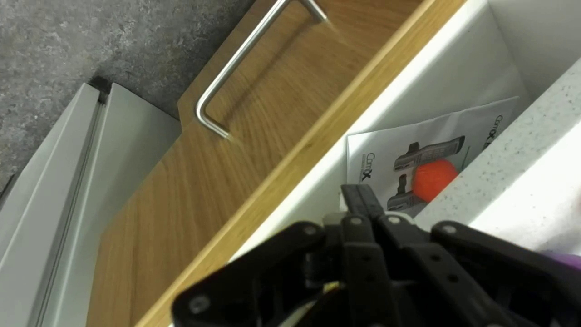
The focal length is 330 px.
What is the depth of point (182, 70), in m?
1.03
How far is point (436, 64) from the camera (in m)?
0.32
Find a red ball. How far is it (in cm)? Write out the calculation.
Location: (436, 173)
Opposite edges: (414, 194), (447, 160)
Apparent size = √((447 - 414)² + (194 - 160)²) = 47 px
True size ≈ 5.5 cm
Depth = focal length · true size / apparent size = 330 · 5.5 / 47 = 38.6 cm
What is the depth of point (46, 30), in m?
0.86
